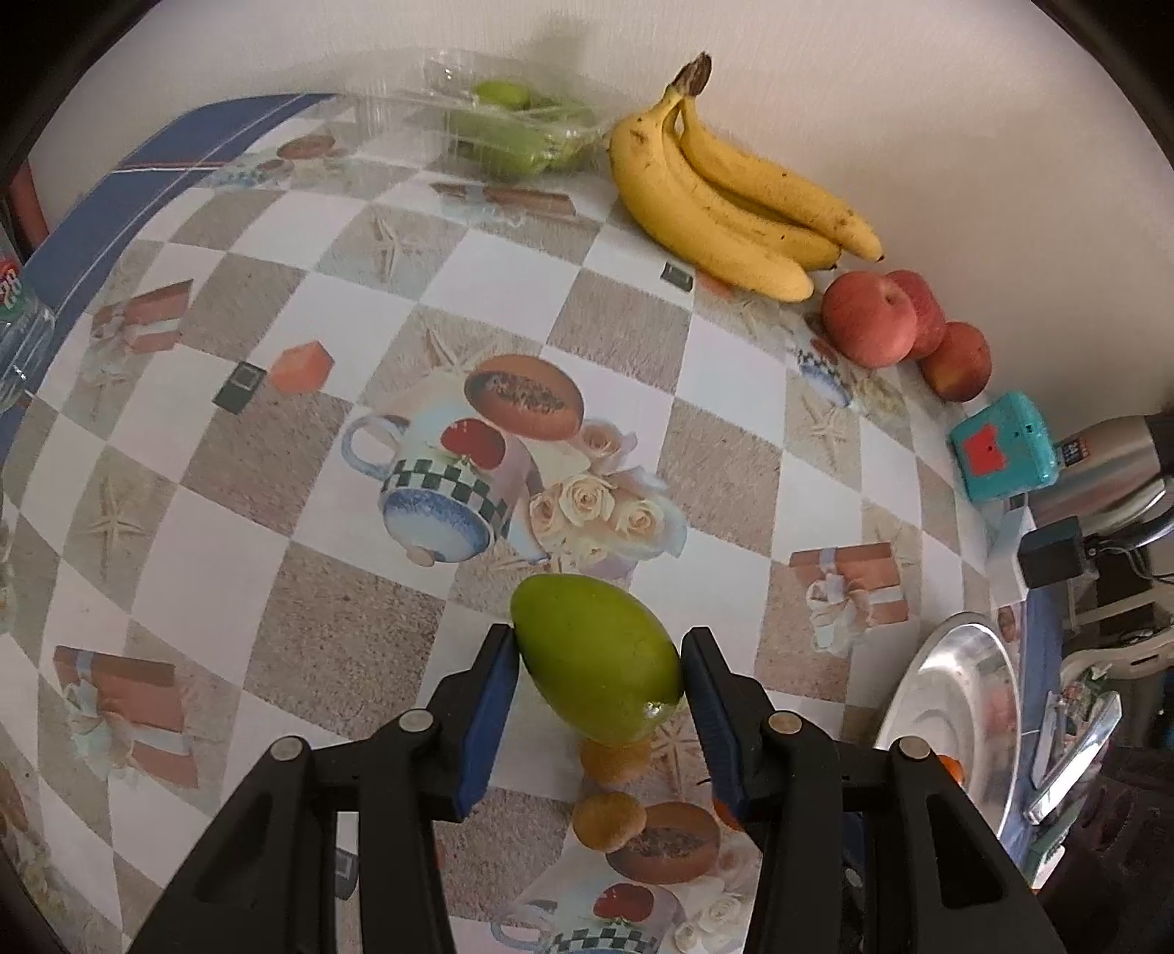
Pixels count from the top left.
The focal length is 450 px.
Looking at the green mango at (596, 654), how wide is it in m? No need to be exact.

0.04 m

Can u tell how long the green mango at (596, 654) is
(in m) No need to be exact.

0.05 m

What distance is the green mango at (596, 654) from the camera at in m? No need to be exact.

0.11 m

